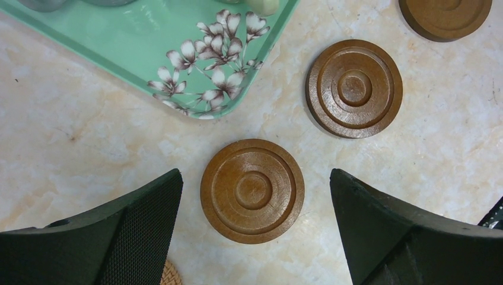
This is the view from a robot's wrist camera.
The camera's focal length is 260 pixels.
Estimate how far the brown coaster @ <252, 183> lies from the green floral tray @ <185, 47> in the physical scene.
Roughly 16.0 centimetres in a straight line.

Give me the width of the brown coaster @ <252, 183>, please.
Best guess: 10.8 centimetres.

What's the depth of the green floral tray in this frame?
It's about 27.0 centimetres away.

